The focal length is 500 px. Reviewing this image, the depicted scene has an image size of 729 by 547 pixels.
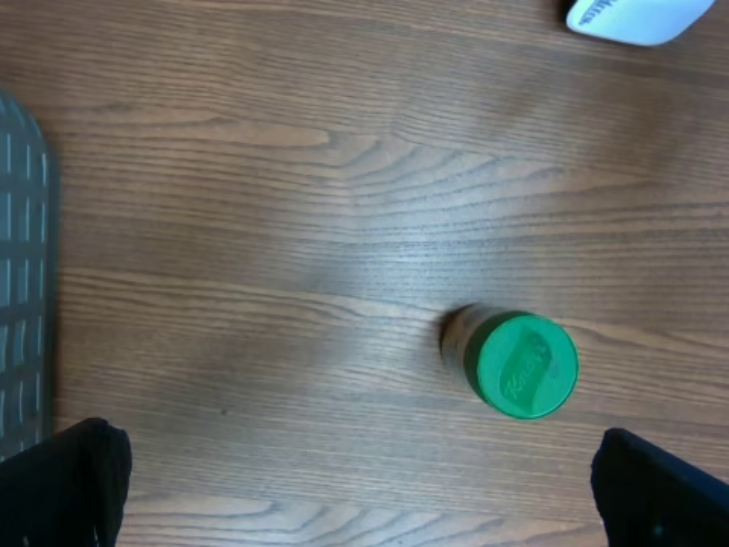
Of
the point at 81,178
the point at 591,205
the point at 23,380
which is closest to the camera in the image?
the point at 23,380

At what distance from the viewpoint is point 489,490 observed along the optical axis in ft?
1.282

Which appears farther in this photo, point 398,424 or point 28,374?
point 398,424

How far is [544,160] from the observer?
0.388 m

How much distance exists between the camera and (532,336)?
11.94 inches

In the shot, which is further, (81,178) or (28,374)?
(81,178)

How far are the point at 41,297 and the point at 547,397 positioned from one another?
328 mm

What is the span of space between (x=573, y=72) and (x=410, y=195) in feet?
0.536

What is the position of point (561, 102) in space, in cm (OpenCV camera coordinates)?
(15.5, -13.4, 38.9)

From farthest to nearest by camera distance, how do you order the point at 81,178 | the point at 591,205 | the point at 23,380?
the point at 591,205 → the point at 81,178 → the point at 23,380

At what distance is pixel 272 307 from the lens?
0.369 m

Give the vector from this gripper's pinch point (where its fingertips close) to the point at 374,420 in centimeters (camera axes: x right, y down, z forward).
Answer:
(1.0, 7.9, 28.5)

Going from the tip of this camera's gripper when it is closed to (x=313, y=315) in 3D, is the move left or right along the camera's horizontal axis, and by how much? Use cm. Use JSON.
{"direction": "left", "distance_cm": 3.6}

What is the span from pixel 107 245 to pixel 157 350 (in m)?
0.085

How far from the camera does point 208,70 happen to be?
14.20 inches

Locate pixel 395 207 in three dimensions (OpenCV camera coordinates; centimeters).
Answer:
(2.4, -5.0, 37.7)

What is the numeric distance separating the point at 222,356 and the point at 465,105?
0.265 metres

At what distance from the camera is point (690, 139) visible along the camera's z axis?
1.314ft

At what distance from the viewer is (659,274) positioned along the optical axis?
401 mm

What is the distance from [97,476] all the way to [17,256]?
0.813 feet

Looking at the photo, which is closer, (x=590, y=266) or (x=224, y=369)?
(x=224, y=369)

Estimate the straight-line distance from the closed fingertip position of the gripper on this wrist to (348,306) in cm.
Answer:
28.0

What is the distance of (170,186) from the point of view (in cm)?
36.0

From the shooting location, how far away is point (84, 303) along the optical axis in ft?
1.165

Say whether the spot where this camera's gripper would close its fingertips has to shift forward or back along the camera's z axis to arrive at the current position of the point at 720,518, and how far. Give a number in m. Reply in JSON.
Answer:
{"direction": "back", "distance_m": 0.030}

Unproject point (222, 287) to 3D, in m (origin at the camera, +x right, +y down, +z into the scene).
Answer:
(-0.105, 0.011, 0.365)
